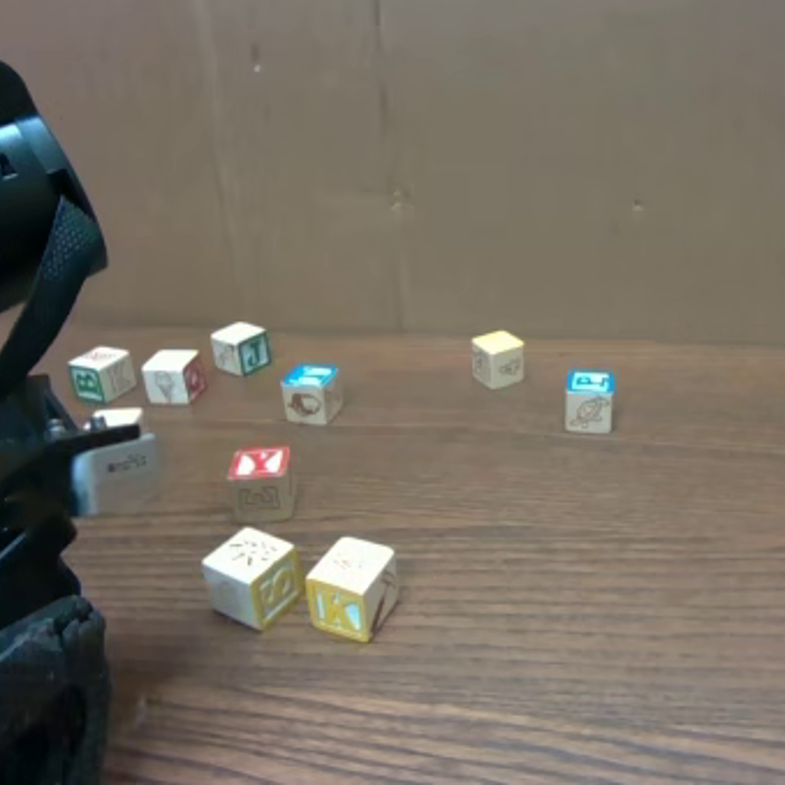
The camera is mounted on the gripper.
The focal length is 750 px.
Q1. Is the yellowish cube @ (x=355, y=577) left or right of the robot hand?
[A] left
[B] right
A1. A

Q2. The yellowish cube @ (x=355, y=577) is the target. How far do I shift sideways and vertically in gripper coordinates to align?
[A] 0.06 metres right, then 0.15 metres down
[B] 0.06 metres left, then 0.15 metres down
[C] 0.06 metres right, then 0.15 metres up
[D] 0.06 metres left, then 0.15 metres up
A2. B

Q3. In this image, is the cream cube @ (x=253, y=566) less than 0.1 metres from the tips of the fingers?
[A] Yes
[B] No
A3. B

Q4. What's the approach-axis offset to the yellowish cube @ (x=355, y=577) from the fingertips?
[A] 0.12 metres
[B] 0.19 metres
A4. B

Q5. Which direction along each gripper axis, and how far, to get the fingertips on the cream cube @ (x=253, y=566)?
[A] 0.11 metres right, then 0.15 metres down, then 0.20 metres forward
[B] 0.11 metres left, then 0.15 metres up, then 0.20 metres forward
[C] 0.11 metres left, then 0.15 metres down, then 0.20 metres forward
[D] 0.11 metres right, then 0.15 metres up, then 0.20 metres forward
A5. C

